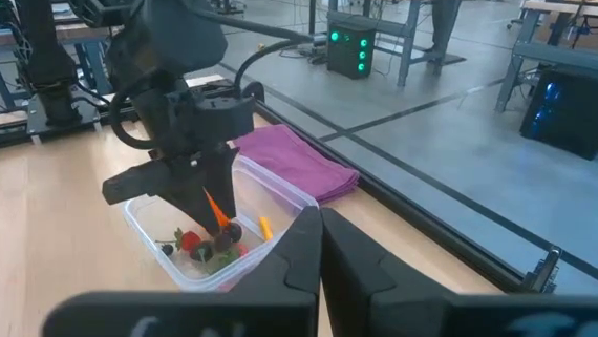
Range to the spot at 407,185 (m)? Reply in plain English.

That's 2.01 meters.

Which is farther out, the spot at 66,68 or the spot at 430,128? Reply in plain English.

The spot at 430,128.

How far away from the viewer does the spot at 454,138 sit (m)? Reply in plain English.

It's 2.53 meters away.

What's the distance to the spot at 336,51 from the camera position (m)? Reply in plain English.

The depth is 3.57 meters.

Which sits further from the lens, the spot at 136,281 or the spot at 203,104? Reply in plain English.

The spot at 136,281 is more distant.

